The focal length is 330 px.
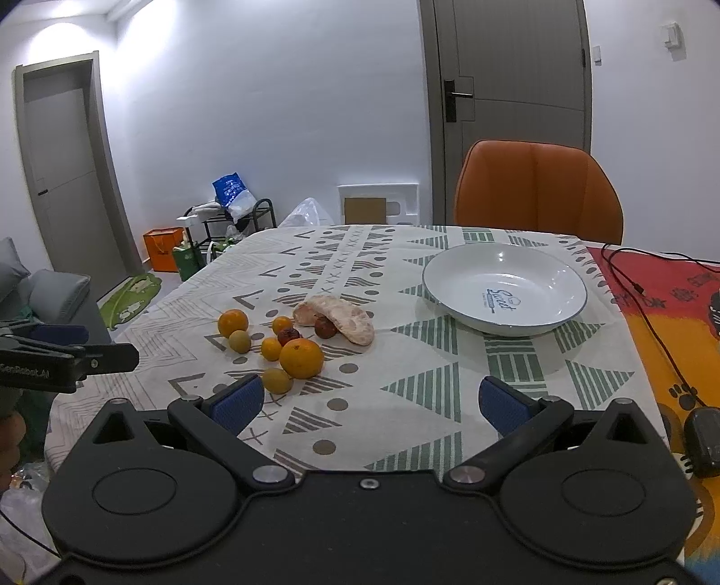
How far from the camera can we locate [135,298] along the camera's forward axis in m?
2.06

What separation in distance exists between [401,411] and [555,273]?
0.28m

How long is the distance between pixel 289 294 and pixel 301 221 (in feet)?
4.67

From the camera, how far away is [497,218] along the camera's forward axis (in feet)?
2.55

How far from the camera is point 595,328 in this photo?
1.075 feet

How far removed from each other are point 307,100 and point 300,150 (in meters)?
0.30

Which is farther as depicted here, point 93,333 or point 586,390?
point 93,333

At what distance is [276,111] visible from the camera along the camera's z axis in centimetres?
170.1

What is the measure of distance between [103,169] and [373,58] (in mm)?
2177

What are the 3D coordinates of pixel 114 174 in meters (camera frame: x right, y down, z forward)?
(-2.044, -0.981, 1.969)

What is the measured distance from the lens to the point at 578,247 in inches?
19.54

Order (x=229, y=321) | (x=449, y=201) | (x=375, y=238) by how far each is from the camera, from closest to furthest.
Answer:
(x=229, y=321)
(x=375, y=238)
(x=449, y=201)

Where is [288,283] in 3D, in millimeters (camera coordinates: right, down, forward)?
(-119, -20, 481)

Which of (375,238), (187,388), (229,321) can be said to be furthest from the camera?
(375,238)

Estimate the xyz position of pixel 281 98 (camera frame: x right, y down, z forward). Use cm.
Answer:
(-50.9, -114.8, 165.0)

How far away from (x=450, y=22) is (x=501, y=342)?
1.72m

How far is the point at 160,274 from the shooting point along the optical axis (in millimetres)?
2346

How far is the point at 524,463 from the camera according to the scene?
0.06 meters

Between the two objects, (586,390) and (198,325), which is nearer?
(586,390)

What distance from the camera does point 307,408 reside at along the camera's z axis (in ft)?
0.94

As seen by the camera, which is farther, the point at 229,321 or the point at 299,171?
the point at 299,171

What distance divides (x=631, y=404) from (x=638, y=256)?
0.63 meters

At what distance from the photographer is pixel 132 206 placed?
221.0cm
